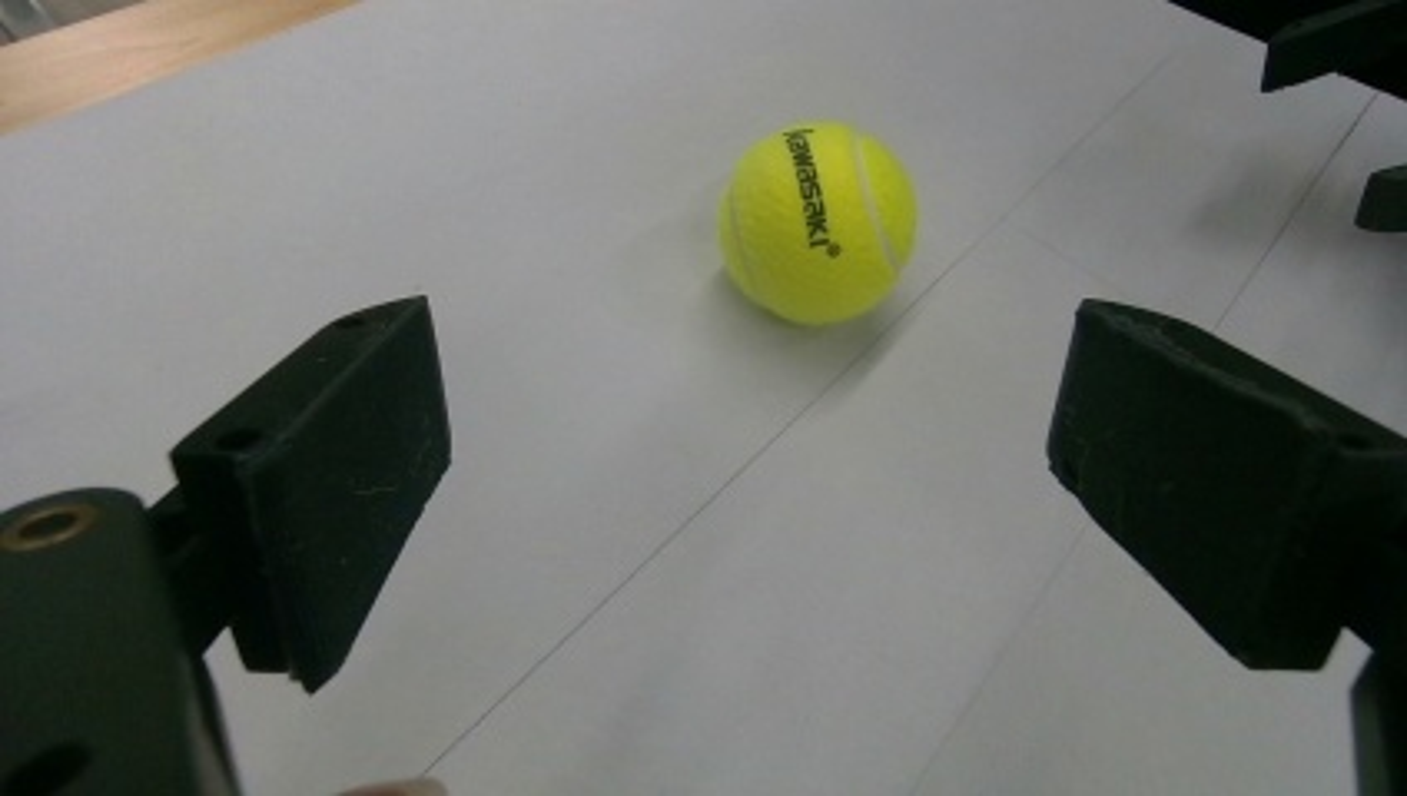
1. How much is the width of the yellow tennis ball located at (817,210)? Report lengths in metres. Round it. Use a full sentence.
In reality, the yellow tennis ball located at (817,210) is 0.06m wide.
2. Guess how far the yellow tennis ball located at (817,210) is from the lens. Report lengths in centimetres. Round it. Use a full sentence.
Relative to the camera, the yellow tennis ball located at (817,210) sits at a depth of 22cm.
